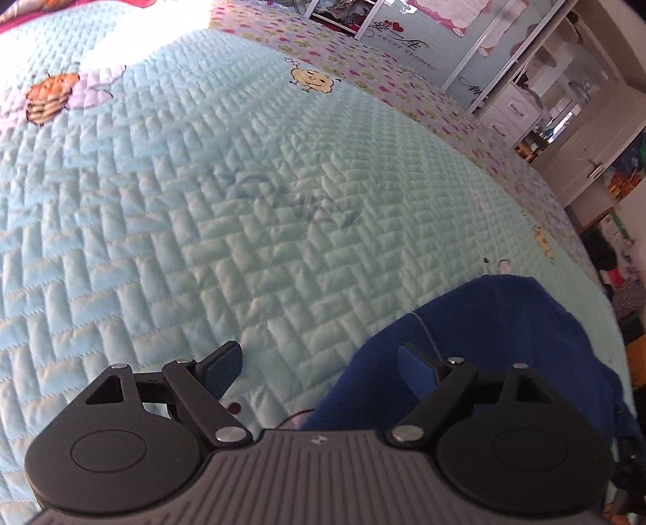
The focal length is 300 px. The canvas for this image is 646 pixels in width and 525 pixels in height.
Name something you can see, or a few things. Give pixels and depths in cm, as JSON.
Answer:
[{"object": "quilted bed cover", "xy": [202, 226], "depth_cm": 18.2}]

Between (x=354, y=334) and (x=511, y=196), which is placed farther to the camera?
(x=511, y=196)

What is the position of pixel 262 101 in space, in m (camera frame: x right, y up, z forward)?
(-0.065, 0.201, 0.305)

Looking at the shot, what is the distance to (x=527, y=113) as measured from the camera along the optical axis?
152.1cm

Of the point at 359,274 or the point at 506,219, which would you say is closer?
the point at 359,274

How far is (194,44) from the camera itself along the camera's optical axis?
1.111 ft

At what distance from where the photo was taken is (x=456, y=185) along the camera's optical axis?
41.5 cm

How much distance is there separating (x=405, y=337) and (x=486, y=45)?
2146 millimetres

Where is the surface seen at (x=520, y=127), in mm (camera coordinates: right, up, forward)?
(1471, 1065, 1623)

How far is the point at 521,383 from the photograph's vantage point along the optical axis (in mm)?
75

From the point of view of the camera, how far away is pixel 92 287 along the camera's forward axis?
0.13 meters

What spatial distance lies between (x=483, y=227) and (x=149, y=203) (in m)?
0.40

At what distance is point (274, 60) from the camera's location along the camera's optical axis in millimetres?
396

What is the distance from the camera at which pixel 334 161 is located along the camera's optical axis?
0.947 feet

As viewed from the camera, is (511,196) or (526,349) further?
(511,196)

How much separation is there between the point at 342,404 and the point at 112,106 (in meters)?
0.31

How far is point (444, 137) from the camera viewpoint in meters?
0.57

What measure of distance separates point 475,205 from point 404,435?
1.440ft
